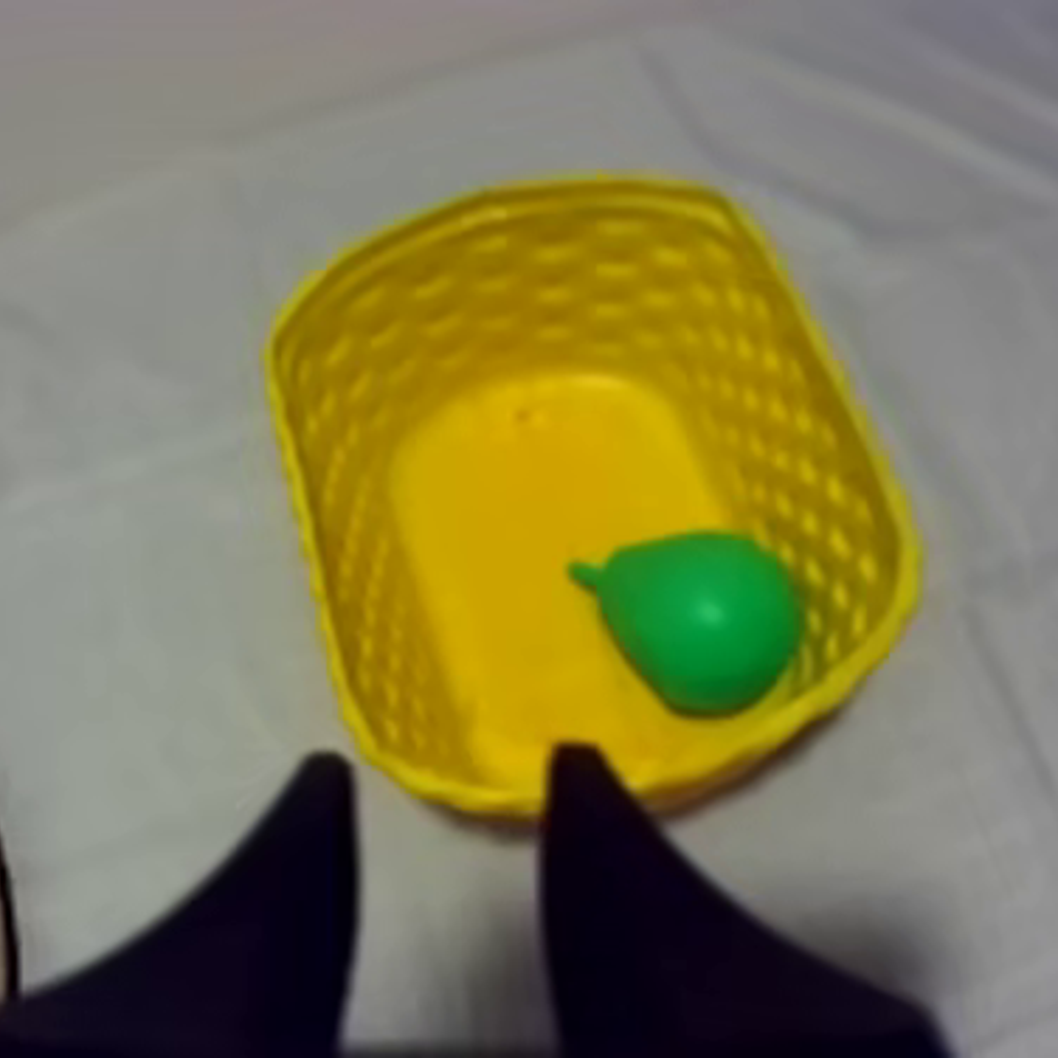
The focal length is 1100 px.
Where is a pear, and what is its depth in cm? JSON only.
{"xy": [702, 609], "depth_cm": 36.7}
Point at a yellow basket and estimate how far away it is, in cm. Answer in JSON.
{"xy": [564, 392], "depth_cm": 46.3}
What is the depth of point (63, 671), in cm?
43.7
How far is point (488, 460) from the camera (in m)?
0.455
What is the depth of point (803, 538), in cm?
38.5
